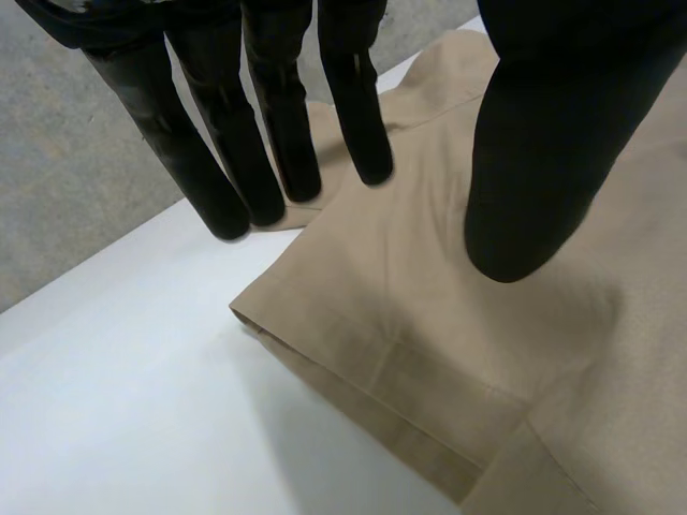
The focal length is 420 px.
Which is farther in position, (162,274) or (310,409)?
(162,274)

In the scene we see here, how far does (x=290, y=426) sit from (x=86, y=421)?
0.558 feet

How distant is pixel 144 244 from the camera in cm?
54.3

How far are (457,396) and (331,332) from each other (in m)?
0.09

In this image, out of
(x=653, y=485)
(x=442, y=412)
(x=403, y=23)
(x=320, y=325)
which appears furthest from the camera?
(x=403, y=23)

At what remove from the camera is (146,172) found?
60.6 centimetres

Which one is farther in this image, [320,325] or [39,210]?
[39,210]

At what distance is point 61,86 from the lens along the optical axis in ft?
1.72

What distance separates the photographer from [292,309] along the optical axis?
28.3cm

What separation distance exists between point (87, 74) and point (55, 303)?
0.29 meters

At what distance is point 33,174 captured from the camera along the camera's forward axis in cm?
54.1

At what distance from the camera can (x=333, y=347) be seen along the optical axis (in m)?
0.25

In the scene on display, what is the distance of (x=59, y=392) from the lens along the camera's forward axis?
0.34m

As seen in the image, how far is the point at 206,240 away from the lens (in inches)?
18.28

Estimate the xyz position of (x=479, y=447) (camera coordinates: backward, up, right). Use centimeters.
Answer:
(-17.2, -7.7, 5.5)

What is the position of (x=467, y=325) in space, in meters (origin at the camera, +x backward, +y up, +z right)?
(-0.220, -0.034, 0.064)

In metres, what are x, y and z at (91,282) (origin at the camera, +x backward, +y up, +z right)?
(-0.512, -0.027, -0.309)

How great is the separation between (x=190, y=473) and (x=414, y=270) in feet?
0.56

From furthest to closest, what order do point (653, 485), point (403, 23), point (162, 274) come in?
1. point (403, 23)
2. point (162, 274)
3. point (653, 485)

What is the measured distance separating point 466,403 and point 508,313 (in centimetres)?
5.3

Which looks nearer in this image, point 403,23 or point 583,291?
point 583,291

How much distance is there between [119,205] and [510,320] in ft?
1.89

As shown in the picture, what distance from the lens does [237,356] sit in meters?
0.28
